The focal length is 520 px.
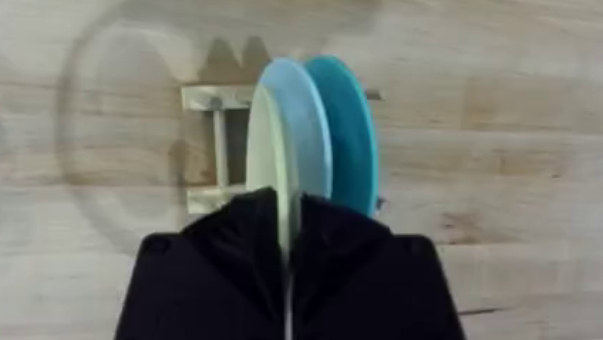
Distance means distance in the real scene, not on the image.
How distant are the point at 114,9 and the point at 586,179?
39.4 cm

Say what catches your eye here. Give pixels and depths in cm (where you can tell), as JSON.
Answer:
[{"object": "dish rack", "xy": [221, 145], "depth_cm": 34.3}, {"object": "blue plate", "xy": [350, 131], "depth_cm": 26.7}, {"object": "cream plate", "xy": [286, 142]}]

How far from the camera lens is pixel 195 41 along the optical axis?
33.8 cm

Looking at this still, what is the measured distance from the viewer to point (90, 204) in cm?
33.5

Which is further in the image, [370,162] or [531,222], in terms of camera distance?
[531,222]

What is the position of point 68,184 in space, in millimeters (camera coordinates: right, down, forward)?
(-149, 9, 329)

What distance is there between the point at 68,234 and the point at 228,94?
0.138 meters

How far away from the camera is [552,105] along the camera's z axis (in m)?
0.426

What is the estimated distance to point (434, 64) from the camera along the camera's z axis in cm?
39.0

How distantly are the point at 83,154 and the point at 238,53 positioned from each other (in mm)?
121

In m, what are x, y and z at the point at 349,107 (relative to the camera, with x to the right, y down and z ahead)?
(0.024, -0.032, 0.268)

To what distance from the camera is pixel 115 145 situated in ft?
1.095

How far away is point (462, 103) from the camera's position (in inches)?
15.83

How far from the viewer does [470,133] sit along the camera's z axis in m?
0.408

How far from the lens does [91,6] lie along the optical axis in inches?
12.48

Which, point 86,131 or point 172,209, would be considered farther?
point 172,209

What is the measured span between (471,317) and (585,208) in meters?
0.136

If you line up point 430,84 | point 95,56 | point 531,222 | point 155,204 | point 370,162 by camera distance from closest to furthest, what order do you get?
1. point 370,162
2. point 95,56
3. point 155,204
4. point 430,84
5. point 531,222
